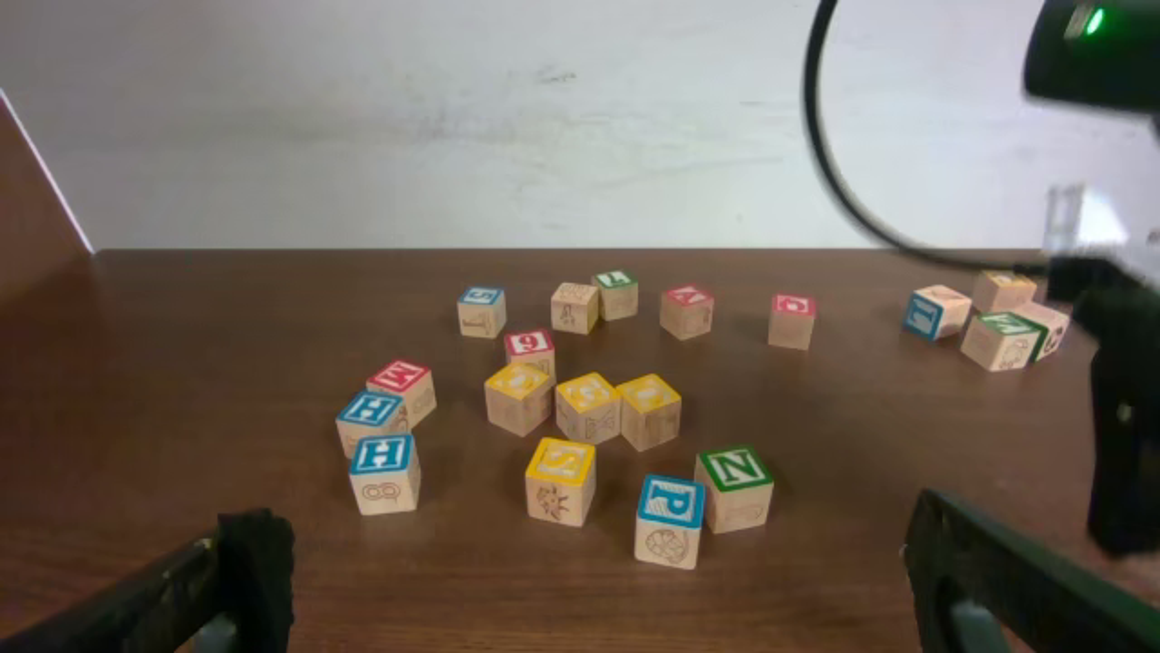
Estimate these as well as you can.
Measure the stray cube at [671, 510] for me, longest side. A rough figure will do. Physically, the stray cube at [671, 510] is about 41 millimeters in length.
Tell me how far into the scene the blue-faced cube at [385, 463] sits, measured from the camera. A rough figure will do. The image puts the blue-faced cube at [385, 463] at a depth of 306 millimeters.
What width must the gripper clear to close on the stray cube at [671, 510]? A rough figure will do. The real-world width of the stray cube at [671, 510] is close to 29 millimeters.
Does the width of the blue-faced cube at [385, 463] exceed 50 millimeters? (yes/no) No.
